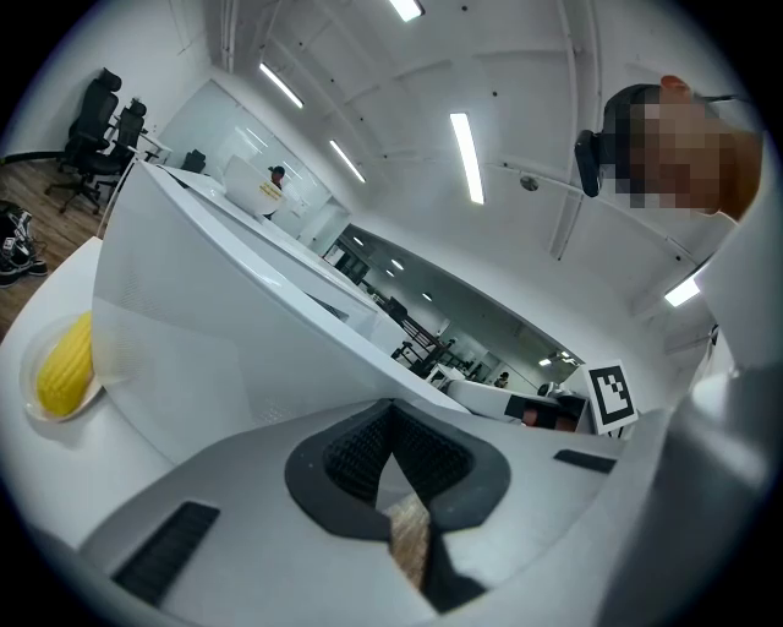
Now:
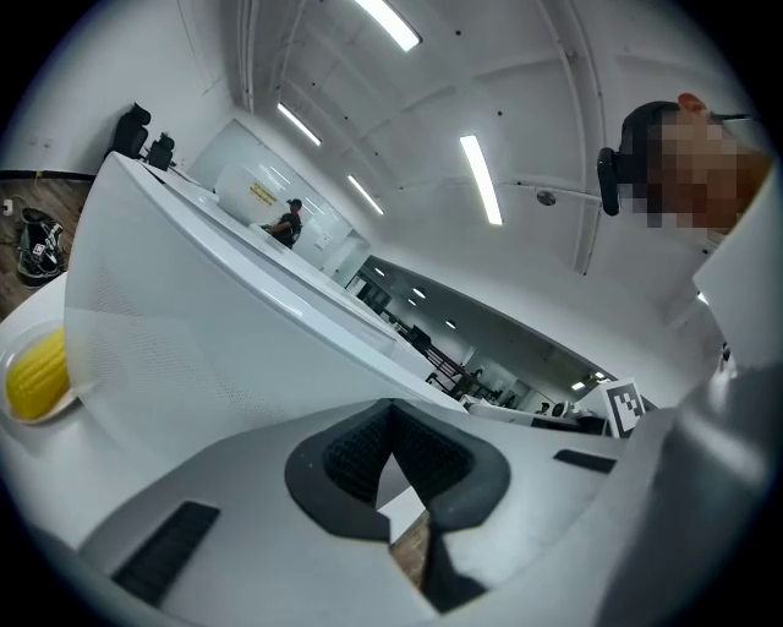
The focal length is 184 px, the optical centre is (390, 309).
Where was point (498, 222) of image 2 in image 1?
[480, 201]
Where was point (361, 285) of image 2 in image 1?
[339, 255]
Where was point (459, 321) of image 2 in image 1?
[435, 294]
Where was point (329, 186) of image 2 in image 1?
[309, 150]
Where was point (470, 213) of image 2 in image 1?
[453, 189]
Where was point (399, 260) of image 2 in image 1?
[379, 230]
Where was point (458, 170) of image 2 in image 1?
[445, 144]
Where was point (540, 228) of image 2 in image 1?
[520, 210]
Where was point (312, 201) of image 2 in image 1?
[290, 165]
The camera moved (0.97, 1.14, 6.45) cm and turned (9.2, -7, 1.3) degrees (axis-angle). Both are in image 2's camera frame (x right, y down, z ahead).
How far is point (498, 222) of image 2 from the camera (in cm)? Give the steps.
Same point in image 1: (480, 201)
Lens distortion: too large to triangulate
Depth ≈ 208.4 cm
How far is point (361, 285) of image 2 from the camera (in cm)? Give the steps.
Same point in image 1: (339, 255)
Lens distortion: small
Corrected for the turn = (339, 255) rotated by (-9.2, 7, -1.3) degrees = (363, 288)
Disparity in y = 288 - 285 = 3 px, too small to triangulate
Depth ≈ 389.2 cm
